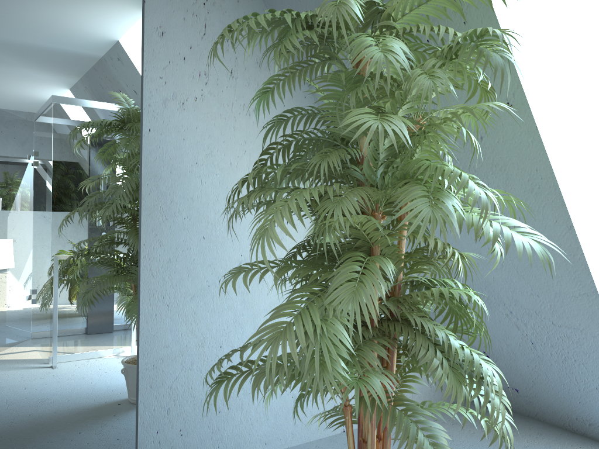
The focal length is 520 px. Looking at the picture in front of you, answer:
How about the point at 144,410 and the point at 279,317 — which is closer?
the point at 279,317

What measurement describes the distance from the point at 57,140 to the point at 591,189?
216 cm

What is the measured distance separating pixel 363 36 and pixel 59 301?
1551mm

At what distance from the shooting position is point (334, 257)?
5.36ft

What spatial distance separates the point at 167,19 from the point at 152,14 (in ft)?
0.22

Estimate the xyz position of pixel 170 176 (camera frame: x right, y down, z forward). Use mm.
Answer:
(-567, -210, 2280)

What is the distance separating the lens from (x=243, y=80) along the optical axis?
8.12 feet

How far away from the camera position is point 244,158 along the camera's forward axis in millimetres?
2486

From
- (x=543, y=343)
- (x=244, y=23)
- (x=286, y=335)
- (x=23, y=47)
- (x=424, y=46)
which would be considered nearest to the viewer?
(x=286, y=335)

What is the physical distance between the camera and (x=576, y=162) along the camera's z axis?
2066 mm

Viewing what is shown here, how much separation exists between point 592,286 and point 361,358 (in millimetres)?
1387

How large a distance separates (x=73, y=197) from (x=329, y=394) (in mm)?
1648

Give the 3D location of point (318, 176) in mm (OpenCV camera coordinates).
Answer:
(56, -142, 1524)

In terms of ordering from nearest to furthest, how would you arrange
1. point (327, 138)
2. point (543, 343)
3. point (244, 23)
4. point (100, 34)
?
point (244, 23) → point (327, 138) → point (100, 34) → point (543, 343)

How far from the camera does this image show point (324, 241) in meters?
1.35

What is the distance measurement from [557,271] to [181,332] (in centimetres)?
168

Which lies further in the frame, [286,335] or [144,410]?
[144,410]

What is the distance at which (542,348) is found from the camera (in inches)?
105

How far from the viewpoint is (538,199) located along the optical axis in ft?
6.91

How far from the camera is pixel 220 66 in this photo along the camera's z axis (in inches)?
94.8

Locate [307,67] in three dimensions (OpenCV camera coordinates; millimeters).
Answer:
(25, -499, 1649)

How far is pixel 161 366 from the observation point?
227cm

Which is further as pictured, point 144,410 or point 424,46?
point 144,410
